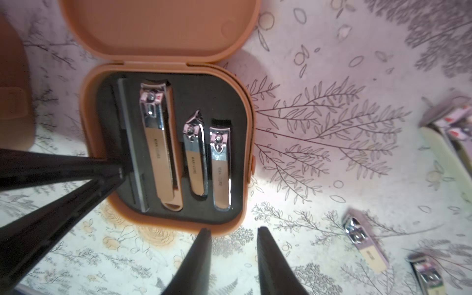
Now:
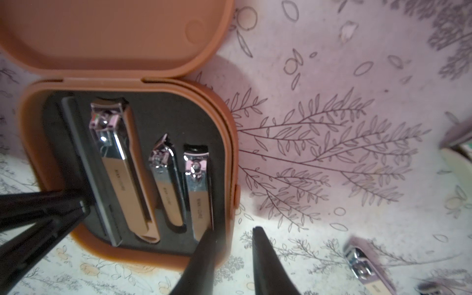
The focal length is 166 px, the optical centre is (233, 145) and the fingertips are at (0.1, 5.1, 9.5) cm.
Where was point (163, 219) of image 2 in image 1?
[188, 187]
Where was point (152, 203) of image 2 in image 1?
[180, 172]
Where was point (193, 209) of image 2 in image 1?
[214, 177]
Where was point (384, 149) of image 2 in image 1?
[374, 128]
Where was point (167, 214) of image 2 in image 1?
[191, 183]
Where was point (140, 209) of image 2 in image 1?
[170, 176]
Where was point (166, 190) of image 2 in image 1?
[194, 159]
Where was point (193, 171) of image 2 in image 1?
[216, 143]
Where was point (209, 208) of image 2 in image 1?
[228, 177]
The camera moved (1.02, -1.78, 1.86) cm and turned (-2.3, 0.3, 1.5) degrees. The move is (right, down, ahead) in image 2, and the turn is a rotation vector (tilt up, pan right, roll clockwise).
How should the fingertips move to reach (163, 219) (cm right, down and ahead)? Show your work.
In image 1: (188, 187)
Lens distortion: small
Corrected for the turn = (188, 187) rotated by (2.3, -0.3, -1.5) degrees = (189, 181)
Disparity in y = 181 - 219 = -38 px
Pixels from centre = 181 - 145 = 36 px
Depth = (focal length × move down - pixels from centre × move ahead) / disparity = (166 × (-1.78) - 36 × 1.86) / (-38) = (-295.48 - 66.96) / (-38) = -362.44 / (-38) = 9.5 cm
Right of the camera ≈ -4.0 cm
Down from the camera ≈ 4.0 cm
From the fingertips = (right, down, depth) - fingertips = (-4.0, 4.0, 9.5) - (0.1, 5.1, 9.5) = (-4.1, -1.1, 0.0) cm
Would the fingertips close on that exact spot? maybe
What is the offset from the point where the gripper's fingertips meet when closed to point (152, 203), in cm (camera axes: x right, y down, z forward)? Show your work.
In image 1: (180, 172)
Lens distortion: small
Corrected for the turn = (180, 172) rotated by (2.3, -0.3, -1.5) degrees = (180, 167)
Disparity in y = 167 - 203 = -36 px
Pixels from centre = 167 - 145 = 22 px
Depth = (focal length × move down - pixels from centre × move ahead) / disparity = (166 × (-1.78) - 22 × 1.86) / (-36) = (-295.48 - 40.92) / (-36) = -336.4 / (-36) = 9.3 cm
Right of the camera ≈ -4.6 cm
Down from the camera ≈ 3.1 cm
From the fingertips = (right, down, depth) - fingertips = (-4.6, 3.1, 9.3) - (0.1, 5.1, 9.5) = (-4.7, -2.0, -0.2) cm
Would the fingertips close on that exact spot? no
